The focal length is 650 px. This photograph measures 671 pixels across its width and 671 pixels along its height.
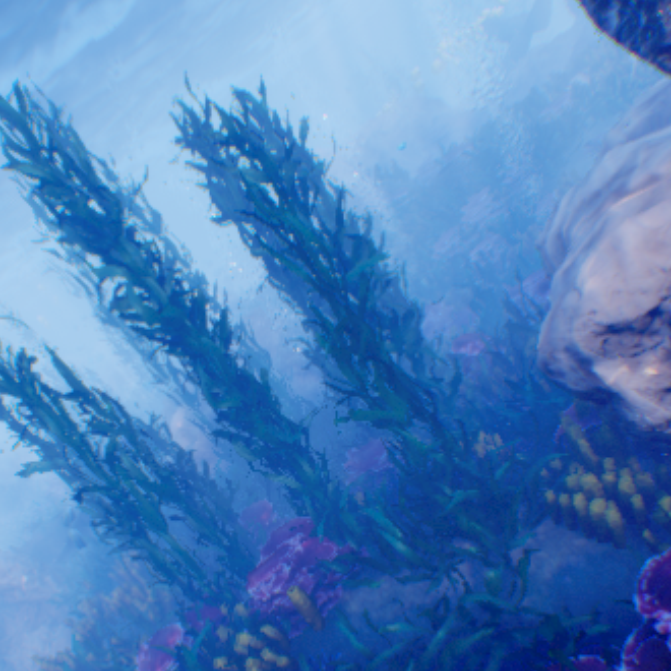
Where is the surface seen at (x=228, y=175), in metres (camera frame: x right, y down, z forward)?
(-1.65, -2.25, 10.16)

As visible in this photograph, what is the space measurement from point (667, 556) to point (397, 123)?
109 ft

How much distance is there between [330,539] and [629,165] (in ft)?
17.1

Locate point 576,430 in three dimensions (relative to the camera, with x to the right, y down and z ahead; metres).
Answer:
(2.59, 1.10, 7.36)

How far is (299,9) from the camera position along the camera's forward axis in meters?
52.1

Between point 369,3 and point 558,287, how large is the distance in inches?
3308

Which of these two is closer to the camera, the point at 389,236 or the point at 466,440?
the point at 466,440

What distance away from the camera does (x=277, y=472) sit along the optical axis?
9.12m

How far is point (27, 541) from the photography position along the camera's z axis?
62.9ft

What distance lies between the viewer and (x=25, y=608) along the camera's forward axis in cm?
1664

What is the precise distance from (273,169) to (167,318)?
220 cm

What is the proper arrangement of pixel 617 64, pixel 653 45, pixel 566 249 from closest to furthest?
1. pixel 653 45
2. pixel 566 249
3. pixel 617 64

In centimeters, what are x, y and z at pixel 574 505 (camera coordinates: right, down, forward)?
(238, 177, 666)

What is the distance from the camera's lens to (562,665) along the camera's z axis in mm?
4628

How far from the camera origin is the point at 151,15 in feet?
91.0

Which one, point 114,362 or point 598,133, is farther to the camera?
point 114,362

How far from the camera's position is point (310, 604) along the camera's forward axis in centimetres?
723

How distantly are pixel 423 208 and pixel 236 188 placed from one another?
12.8 meters

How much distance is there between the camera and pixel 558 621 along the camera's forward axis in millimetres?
5238

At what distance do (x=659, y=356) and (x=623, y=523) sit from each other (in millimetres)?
1781

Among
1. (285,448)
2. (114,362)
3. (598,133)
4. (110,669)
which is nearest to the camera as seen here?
(285,448)

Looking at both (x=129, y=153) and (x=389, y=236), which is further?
(x=129, y=153)

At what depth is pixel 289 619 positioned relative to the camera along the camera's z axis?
7579mm
